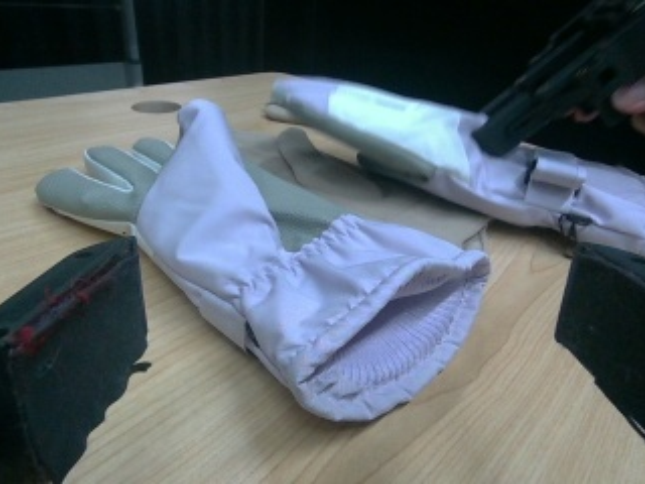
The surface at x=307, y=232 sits 220 mm from the camera.
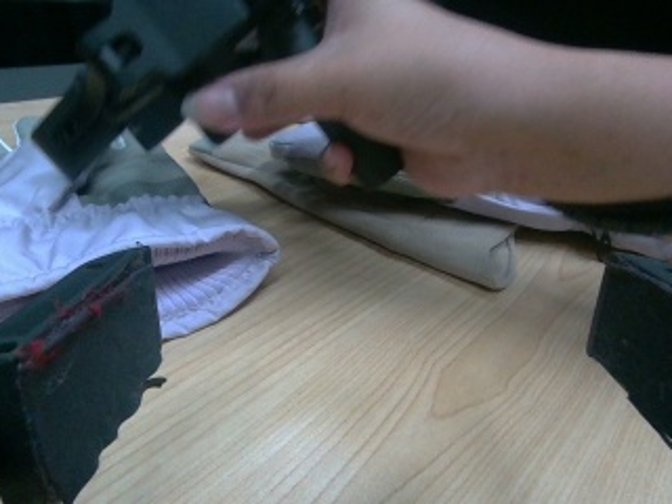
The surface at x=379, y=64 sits 156 mm from the camera.
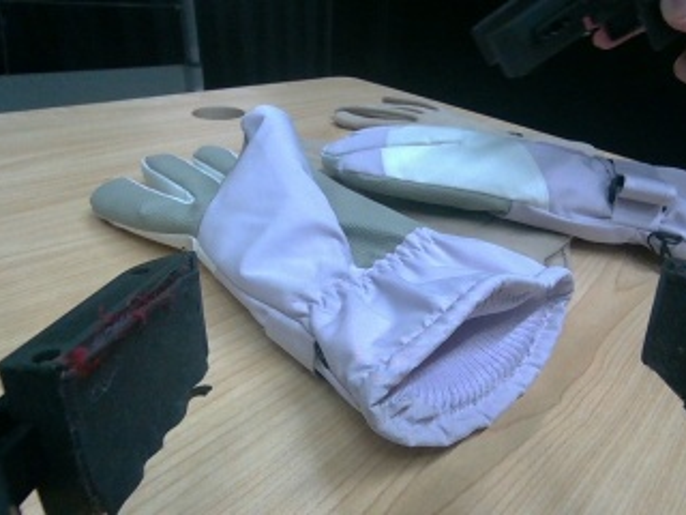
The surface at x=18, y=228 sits 262 mm from the camera.
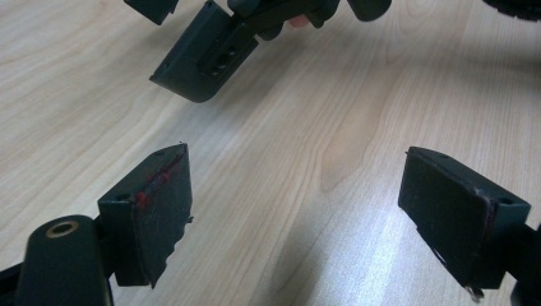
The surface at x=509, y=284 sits 126 mm from the camera.
